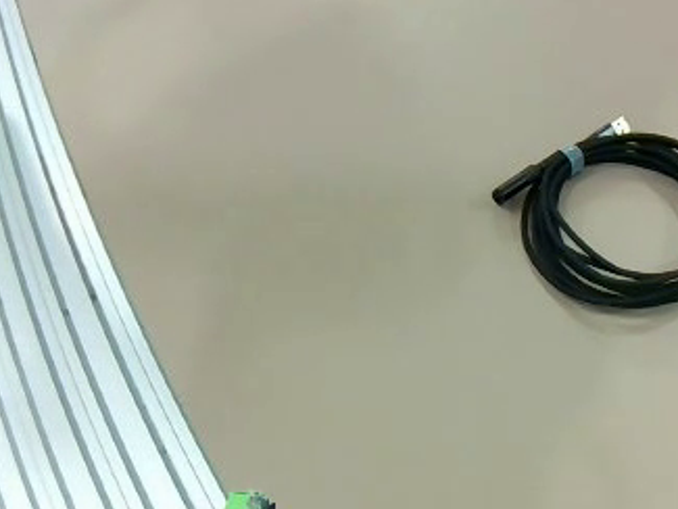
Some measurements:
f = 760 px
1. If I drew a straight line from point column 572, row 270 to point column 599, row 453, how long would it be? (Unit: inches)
Around 4.4 inches.
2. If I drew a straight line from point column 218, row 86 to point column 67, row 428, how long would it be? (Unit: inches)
Around 11.9 inches.
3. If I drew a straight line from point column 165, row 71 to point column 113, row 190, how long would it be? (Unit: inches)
Around 4.7 inches.
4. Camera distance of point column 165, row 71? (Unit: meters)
0.592 meters from the camera.
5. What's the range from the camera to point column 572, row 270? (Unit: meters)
Looks like 0.432 meters.
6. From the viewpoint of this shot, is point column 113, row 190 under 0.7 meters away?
yes
